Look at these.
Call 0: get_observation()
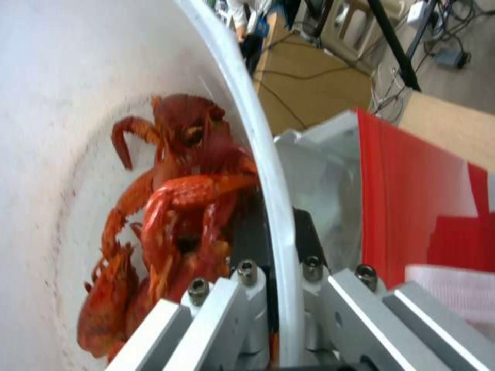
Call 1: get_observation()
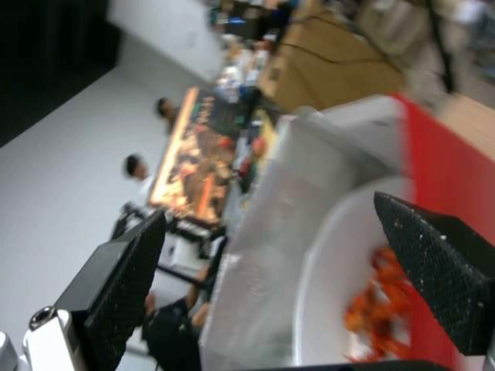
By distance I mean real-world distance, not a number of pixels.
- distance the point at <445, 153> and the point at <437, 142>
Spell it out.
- one centimetre
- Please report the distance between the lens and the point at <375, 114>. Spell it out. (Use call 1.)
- twenty-one centimetres
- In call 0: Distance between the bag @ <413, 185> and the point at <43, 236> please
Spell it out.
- thirty-two centimetres
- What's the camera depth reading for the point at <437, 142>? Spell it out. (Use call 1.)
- eighteen centimetres
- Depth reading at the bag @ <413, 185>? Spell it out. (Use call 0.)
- twenty-four centimetres
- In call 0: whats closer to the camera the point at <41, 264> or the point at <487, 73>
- the point at <41, 264>
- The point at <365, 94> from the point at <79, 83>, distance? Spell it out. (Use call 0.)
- one hundred ninety-one centimetres
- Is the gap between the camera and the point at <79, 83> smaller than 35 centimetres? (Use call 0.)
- yes
